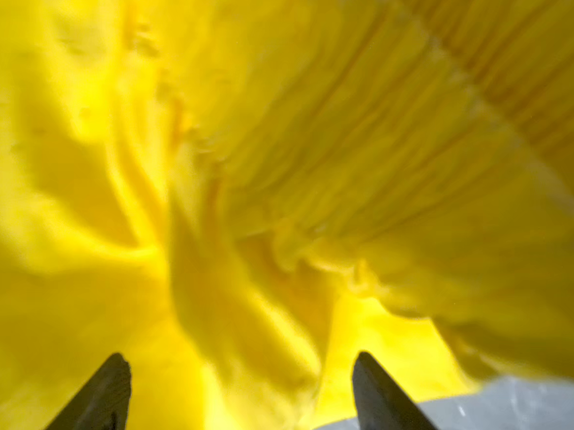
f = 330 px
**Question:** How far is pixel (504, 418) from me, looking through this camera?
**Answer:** 14.1 cm

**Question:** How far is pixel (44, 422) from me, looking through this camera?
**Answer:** 11.9 cm

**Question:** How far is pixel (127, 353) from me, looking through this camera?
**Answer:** 13.4 cm

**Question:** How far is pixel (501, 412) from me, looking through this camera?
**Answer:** 14.0 cm

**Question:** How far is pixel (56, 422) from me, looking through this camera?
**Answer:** 6.4 cm

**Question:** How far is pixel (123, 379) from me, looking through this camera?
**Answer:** 8.8 cm

